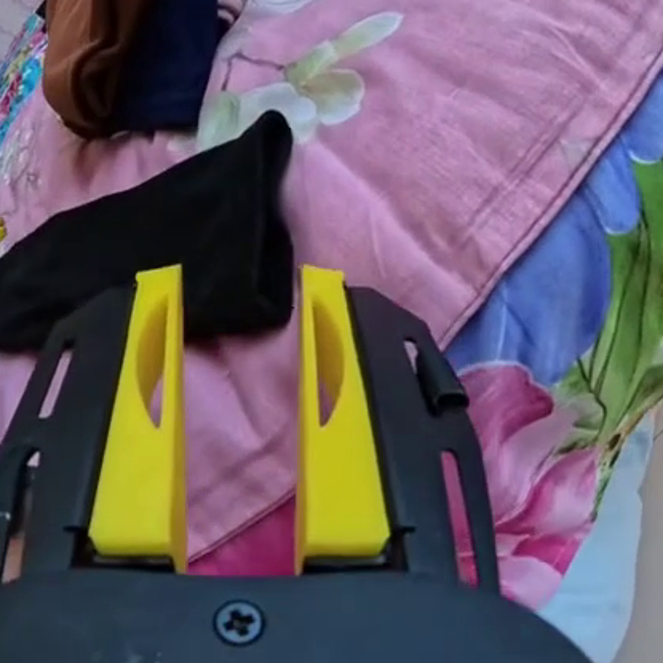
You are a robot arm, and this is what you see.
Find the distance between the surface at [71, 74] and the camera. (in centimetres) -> 27.9 centimetres.
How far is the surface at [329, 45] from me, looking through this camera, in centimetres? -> 23.6 centimetres.
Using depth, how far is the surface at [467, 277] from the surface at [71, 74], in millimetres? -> 334 millimetres.
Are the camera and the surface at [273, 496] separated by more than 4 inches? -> Yes.
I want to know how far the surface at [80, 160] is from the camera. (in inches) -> 16.4 inches.
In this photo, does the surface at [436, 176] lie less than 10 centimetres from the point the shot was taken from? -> No.
